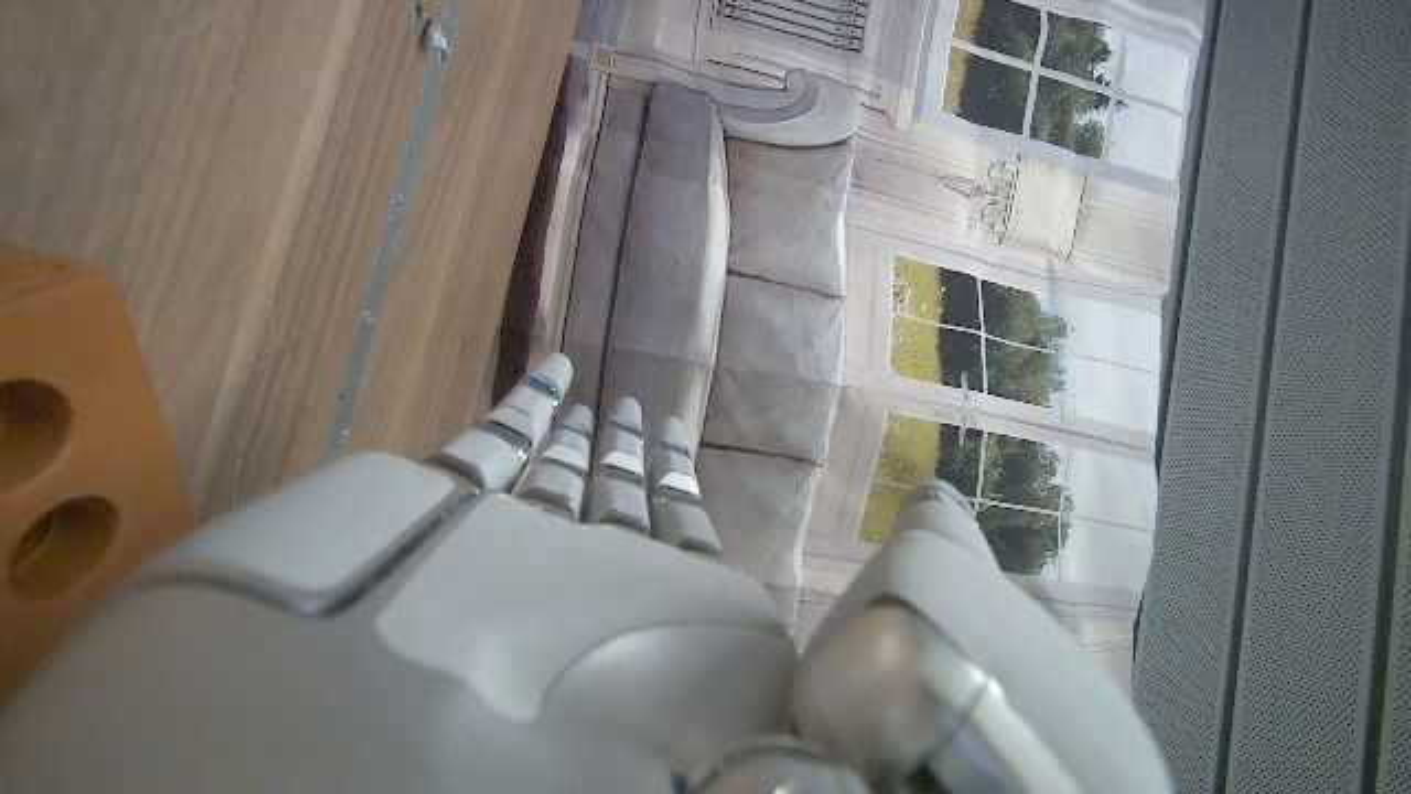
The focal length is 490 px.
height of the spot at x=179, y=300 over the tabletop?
0 millimetres
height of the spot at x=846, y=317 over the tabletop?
377 millimetres
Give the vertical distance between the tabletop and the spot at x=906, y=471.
484 millimetres
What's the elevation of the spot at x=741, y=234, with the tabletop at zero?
236 millimetres
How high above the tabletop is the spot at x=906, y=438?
473 millimetres
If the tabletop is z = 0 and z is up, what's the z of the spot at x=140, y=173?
0 millimetres
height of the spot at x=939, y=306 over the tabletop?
498 millimetres
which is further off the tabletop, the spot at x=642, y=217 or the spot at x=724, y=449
the spot at x=724, y=449
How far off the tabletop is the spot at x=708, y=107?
168 millimetres
